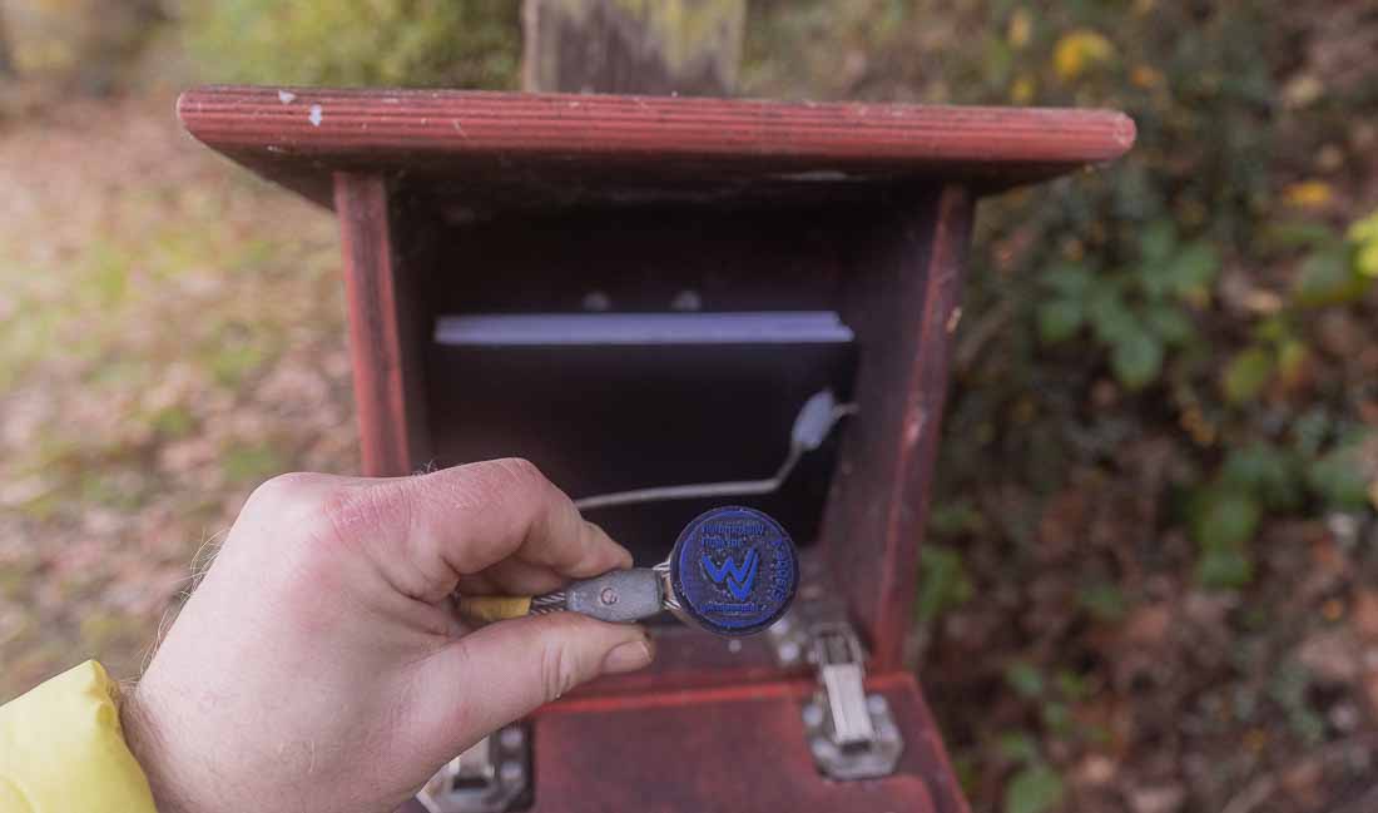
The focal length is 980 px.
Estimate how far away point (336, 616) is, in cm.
24.2
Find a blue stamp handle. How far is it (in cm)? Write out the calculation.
Pixel: (733, 570)
Opposite edges: (692, 521), (776, 619)
Apparent span = sqrt((776 - 692)**2 + (619 - 521)**2) = 129 px
True span ~ 3.5 cm
Depth = focal length * true span / apparent span = 980 * 3.5 / 129 = 26.6 cm
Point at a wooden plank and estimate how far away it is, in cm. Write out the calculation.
Pixel: (639, 142)
Opposite edges: (184, 122), (1121, 149)
Apparent span = sqrt((1121 - 184)**2 + (149 - 122)**2) = 937 px
True span ~ 26.4 cm
Depth = focal length * true span / apparent span = 980 * 26.4 / 937 = 27.6 cm
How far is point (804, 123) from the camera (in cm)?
27.2
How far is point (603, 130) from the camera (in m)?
0.266
